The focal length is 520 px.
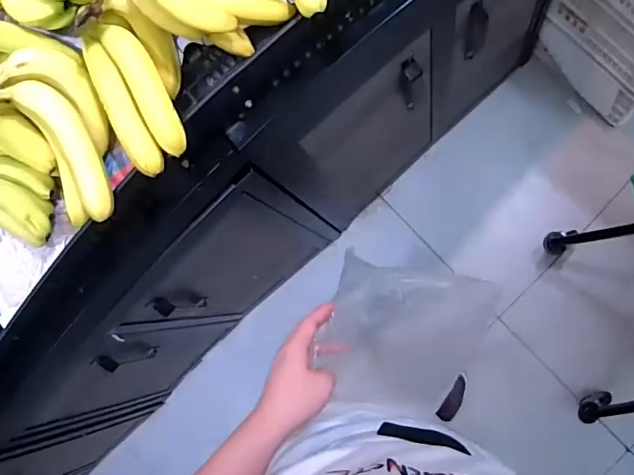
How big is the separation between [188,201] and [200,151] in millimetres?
80

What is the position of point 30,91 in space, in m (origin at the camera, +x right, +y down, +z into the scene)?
(-0.363, -0.166, 0.559)

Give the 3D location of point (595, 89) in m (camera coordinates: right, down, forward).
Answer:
(0.813, -0.434, 1.333)

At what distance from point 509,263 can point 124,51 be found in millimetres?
1192

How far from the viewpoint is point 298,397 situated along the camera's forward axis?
495mm

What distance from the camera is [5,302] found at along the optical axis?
0.682 m

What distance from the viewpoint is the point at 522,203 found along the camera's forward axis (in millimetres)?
1476

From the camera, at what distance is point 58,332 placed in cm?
76.2

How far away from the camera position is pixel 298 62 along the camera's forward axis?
70.0 centimetres

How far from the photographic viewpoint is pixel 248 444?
464mm

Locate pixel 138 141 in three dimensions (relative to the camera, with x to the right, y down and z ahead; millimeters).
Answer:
(-211, -106, 576)

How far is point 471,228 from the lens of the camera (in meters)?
1.495

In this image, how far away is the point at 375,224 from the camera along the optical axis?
1556 millimetres

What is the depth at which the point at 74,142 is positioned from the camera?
1.881 feet
